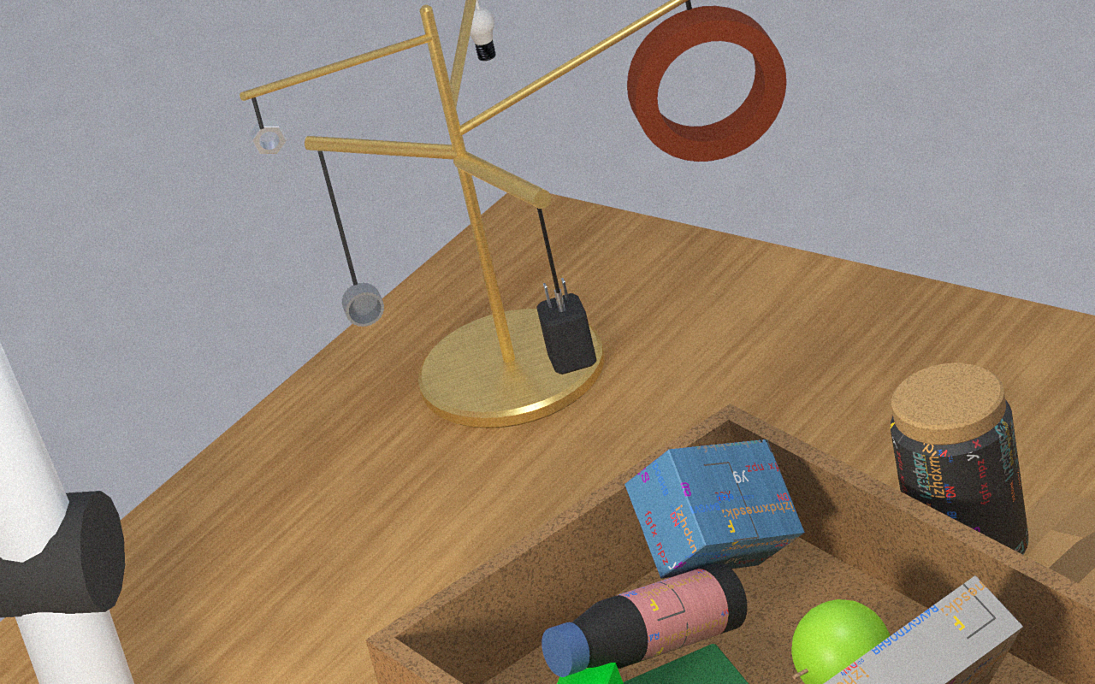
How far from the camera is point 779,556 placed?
2022 millimetres

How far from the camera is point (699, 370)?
7.288 ft

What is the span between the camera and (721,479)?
6.328 feet

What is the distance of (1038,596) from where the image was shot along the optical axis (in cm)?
184.5

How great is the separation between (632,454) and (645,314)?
0.173 meters

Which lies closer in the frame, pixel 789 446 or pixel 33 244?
pixel 789 446

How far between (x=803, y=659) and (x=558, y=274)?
1.885 ft

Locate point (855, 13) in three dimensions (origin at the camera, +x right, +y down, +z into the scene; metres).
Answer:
(0.380, -0.405, 3.885)

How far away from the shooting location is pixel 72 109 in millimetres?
4074

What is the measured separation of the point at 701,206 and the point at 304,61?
716 millimetres

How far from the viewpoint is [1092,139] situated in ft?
11.595

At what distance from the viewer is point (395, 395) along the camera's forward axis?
226.9cm

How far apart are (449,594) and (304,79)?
0.349 meters

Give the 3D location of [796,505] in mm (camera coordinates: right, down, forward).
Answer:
(159, 105, 2017)

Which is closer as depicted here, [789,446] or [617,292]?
[789,446]

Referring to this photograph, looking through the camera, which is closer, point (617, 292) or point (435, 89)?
point (617, 292)

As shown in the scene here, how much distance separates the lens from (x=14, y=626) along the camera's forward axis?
2.124 m
